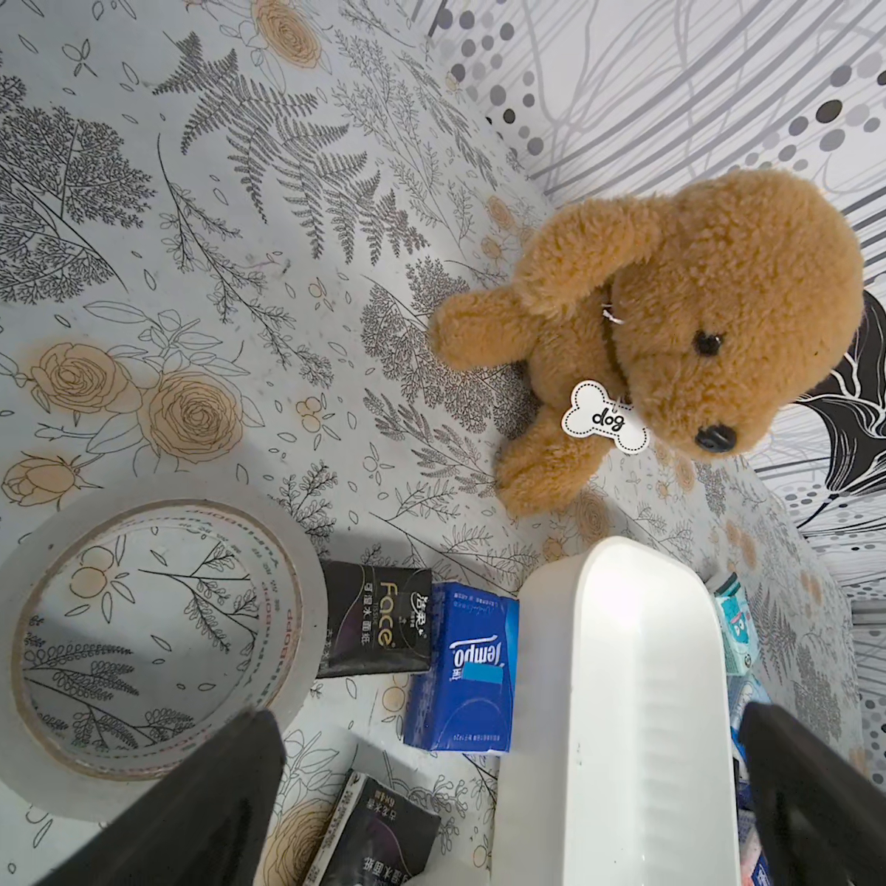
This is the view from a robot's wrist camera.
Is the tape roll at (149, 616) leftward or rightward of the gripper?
Left.

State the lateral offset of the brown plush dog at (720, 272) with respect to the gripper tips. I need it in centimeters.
9.5 centimeters to the right.

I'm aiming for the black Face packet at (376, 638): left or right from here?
Left.

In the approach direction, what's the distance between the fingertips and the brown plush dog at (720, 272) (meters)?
0.161 meters.

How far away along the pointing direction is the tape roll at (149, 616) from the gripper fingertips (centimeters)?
8.3 centimeters.

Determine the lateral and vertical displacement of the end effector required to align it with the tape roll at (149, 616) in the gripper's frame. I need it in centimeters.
13.7 centimeters to the left / 5.6 centimeters down.

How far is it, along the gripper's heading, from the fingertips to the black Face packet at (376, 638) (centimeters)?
10.4 centimeters.

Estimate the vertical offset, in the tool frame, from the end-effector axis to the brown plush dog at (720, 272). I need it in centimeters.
5.3 centimeters up.

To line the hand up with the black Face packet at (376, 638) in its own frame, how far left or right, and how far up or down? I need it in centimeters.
5.7 centimeters to the left / 8.9 centimeters down.

